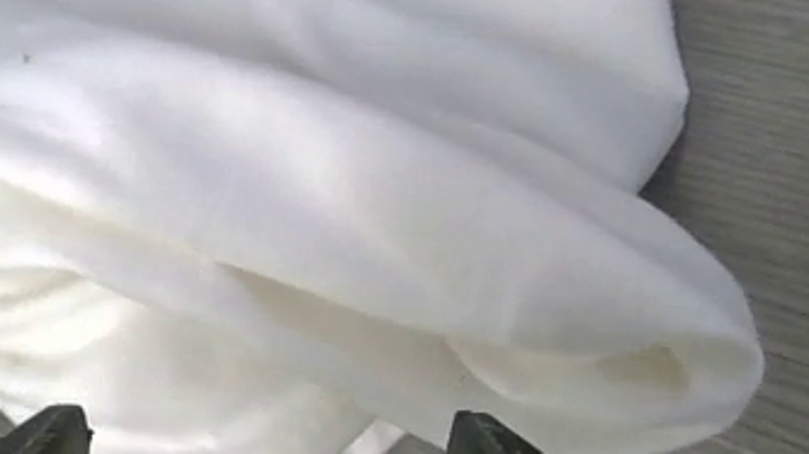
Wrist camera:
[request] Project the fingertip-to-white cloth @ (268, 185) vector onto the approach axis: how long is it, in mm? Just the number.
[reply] 48
